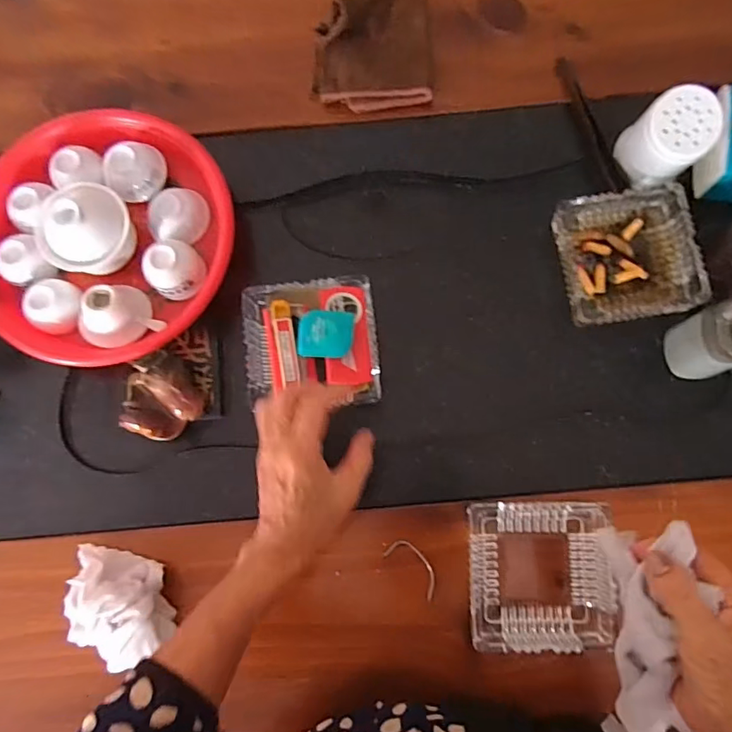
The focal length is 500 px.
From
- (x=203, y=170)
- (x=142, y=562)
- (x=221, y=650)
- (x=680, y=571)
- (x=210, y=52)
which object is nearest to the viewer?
(x=680, y=571)

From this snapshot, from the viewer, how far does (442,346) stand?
0.495 metres

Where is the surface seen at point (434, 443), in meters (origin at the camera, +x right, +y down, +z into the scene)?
(0.067, 0.076, 0.479)

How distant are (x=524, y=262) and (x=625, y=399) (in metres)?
0.167

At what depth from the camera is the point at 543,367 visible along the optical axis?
480 mm

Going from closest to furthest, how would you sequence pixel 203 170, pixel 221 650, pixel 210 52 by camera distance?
pixel 221 650
pixel 203 170
pixel 210 52

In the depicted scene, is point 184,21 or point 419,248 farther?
point 184,21

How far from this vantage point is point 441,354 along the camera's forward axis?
493mm

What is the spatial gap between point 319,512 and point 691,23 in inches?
25.47

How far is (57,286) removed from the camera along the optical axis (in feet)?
1.689

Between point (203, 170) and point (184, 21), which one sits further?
point (184, 21)

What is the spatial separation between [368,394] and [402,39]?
371mm

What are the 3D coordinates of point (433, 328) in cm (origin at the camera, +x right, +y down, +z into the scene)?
(6.8, -3.6, 49.9)

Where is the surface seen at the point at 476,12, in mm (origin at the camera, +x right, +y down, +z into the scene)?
(120, -372, 558)

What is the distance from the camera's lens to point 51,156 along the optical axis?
54.7 centimetres

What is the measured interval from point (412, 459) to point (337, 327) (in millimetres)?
144

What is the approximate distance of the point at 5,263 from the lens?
52.2 centimetres

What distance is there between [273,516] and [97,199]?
0.383 metres

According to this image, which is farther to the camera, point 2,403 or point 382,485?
point 2,403

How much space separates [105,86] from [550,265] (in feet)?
1.661

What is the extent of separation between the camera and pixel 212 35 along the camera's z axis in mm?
578

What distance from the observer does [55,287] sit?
51.3 cm

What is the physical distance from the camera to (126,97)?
576mm
